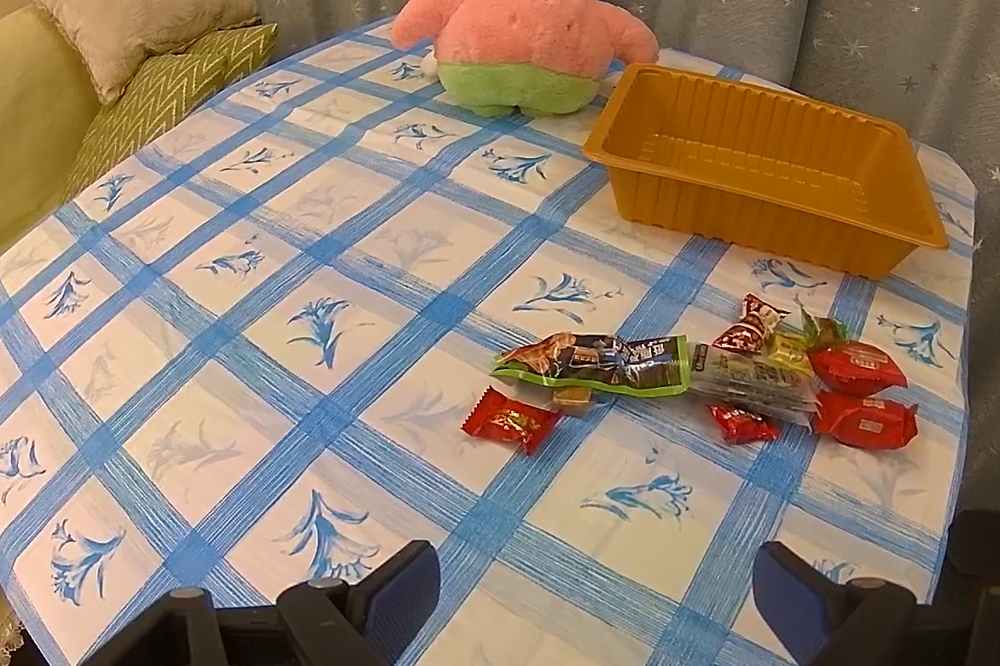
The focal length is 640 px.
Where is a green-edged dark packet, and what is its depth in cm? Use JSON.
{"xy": [654, 367], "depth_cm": 35.3}
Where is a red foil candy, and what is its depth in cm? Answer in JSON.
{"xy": [502, 420], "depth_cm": 34.1}
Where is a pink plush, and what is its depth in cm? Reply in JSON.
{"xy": [526, 8], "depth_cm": 47.9}
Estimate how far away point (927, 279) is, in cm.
47.9
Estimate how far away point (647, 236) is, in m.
0.472
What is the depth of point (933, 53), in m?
0.627
